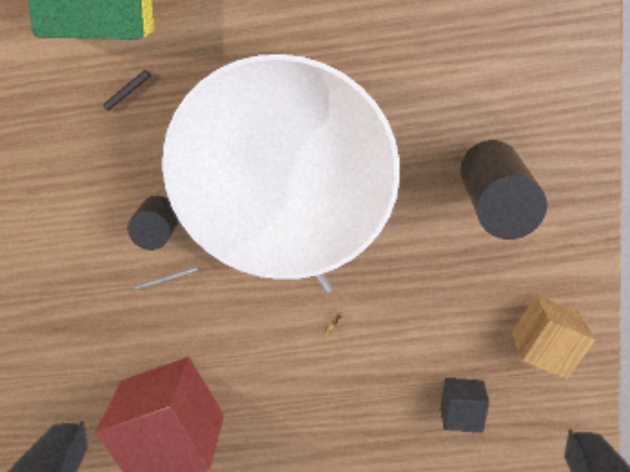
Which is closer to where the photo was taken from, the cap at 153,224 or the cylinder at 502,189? The cylinder, it seems.
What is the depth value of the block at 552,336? I'd say 46.2cm.
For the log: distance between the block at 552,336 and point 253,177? They're about 22.7cm apart.
